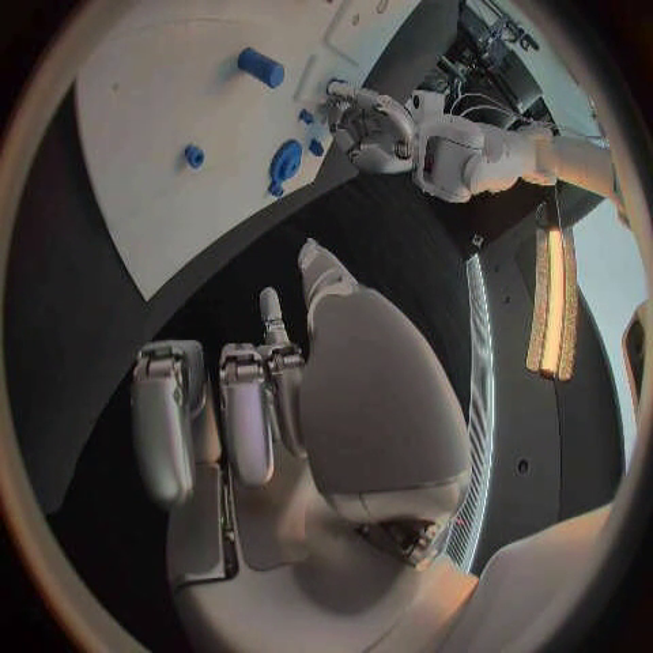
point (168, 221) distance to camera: 13.0 cm
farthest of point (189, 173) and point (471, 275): Point (471, 275)
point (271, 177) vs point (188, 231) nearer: Point (188, 231)
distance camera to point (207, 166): 13.1 cm
